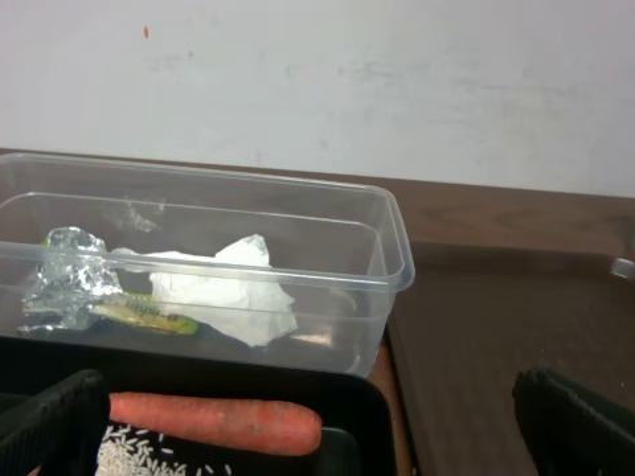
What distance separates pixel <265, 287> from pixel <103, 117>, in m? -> 0.462
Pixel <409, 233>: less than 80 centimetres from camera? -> yes
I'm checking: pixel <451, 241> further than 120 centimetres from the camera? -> no
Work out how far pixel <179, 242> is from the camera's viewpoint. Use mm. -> 385
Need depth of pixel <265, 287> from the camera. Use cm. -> 24.9
